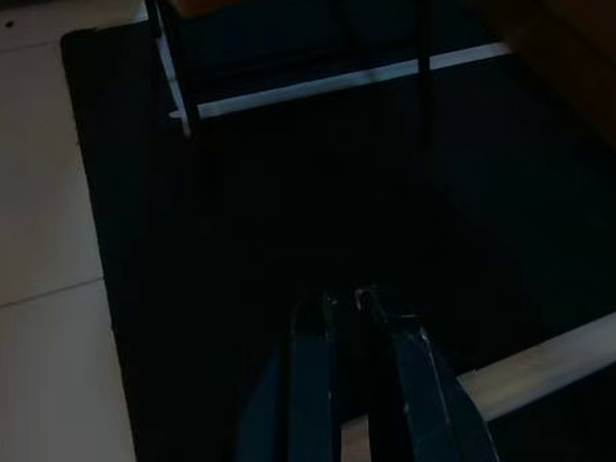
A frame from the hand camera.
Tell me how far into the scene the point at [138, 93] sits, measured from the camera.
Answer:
97.3 centimetres.
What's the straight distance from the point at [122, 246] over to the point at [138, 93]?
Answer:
About 31.6 centimetres.
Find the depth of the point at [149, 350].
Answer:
The point at [149, 350] sits about 73.0 centimetres away.
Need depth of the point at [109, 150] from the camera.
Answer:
Its depth is about 90.7 centimetres.
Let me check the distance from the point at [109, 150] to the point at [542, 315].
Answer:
The distance is about 73.4 centimetres.
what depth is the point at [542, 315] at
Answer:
I'd say 78.5 centimetres.
